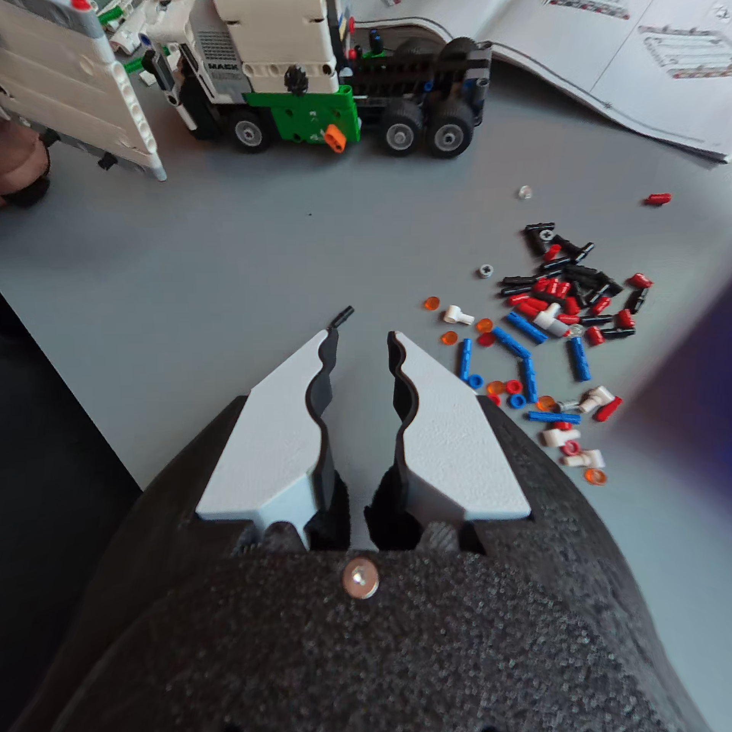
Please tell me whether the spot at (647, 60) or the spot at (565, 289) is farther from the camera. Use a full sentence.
Of the two, the spot at (647, 60) and the spot at (565, 289), the farther is the spot at (647, 60).
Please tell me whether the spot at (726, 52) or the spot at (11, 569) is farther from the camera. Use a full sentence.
Of the two, the spot at (726, 52) and the spot at (11, 569), the farther is the spot at (726, 52).
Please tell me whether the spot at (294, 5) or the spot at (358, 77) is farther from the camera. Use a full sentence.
Of the two, the spot at (294, 5) and the spot at (358, 77), the farther is the spot at (358, 77).
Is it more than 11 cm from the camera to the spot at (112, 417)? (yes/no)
Yes
